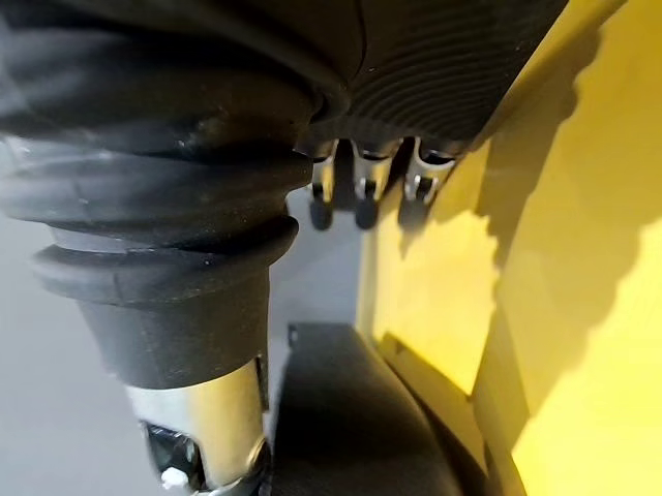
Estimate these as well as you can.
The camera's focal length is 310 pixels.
Find the distance between the black housing seen at column 352, row 423 and the camera. Write numbers in words. -> Five inches.
What's the range from the camera to the spot at column 471, row 58? Write numbers in words. -> Three inches.
In terms of distance from the camera, by what margin does the spot at column 362, row 401 exceed the spot at column 114, row 363? Write numbers in words. -> Two inches.
